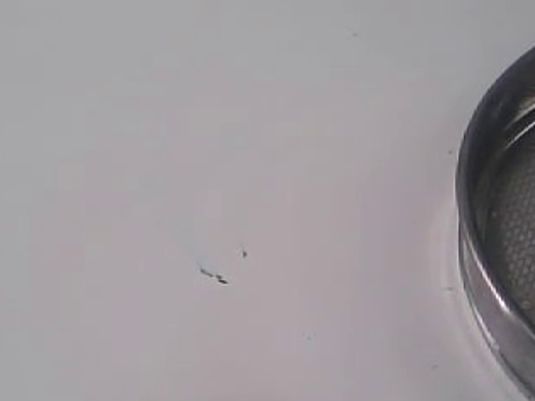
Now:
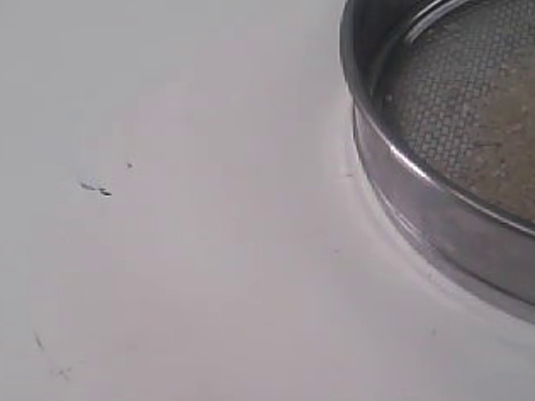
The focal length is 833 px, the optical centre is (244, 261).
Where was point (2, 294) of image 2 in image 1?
[129, 376]
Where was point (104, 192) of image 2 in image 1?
[221, 280]
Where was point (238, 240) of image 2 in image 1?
[343, 345]
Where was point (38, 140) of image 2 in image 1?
[162, 217]
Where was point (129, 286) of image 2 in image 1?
[242, 381]
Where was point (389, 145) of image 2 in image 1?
[497, 296]
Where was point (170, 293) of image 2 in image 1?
[279, 392]
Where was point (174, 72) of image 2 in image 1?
[289, 157]
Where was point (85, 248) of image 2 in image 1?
[203, 337]
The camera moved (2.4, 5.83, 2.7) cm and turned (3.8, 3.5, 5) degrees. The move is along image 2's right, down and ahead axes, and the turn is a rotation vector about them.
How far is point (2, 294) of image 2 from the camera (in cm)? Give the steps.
Same point in image 1: (129, 376)
Lens distortion: small
Corrected for the turn = (129, 376) rotated by (-3.8, -3.5, -5) degrees = (88, 446)
Parallax in y = 446 - 294 = 152 px
Pixels from centre = 446 - 261 = 185 px
Depth = (focal length · move down - pixels from centre · move ahead) / parallax = (833 · 5.83 - 185 · 2.7) / 152 = (4856.39 - 499.5) / 152 = 4356.89 / 152 = 28.7 cm
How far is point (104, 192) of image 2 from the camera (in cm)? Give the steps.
Same point in image 1: (221, 280)
Lens distortion: small
Corrected for the turn = (221, 280) rotated by (-3.8, -3.5, -5) degrees = (174, 340)
Parallax in y = 340 - 192 = 148 px
Pixels from centre = 340 - 261 = 79 px
Depth = (focal length · move down - pixels from centre · move ahead) / parallax = (833 · 5.83 - 79 · 2.7) / 148 = (4856.39 - 213.3) / 148 = 4643.09 / 148 = 31.4 cm
